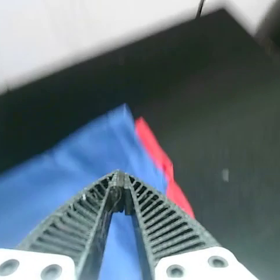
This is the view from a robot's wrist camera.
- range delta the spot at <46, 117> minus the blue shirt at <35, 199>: 4.9 cm
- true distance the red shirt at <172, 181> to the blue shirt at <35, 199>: 15.0 cm
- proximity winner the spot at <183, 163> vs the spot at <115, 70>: the spot at <183, 163>
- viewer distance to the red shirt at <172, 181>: 29.6 cm
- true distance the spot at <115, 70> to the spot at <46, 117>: 11.6 cm
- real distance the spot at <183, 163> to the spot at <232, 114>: 9.4 cm
